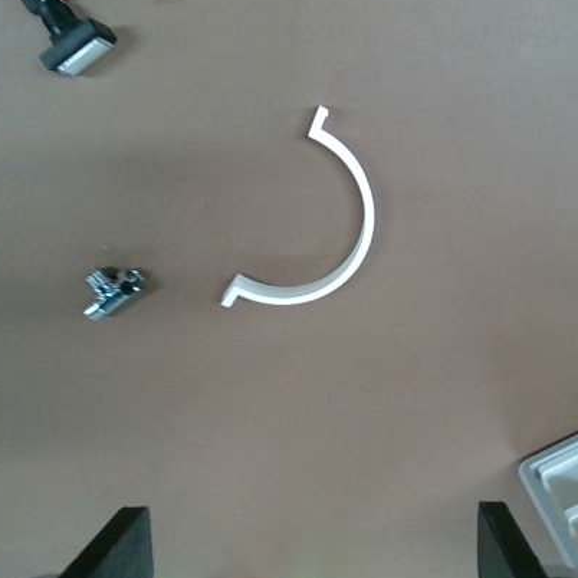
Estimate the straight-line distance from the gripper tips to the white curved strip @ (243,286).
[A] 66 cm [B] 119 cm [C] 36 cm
[C]

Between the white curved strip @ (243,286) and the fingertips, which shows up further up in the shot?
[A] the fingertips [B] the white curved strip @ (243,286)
[B]

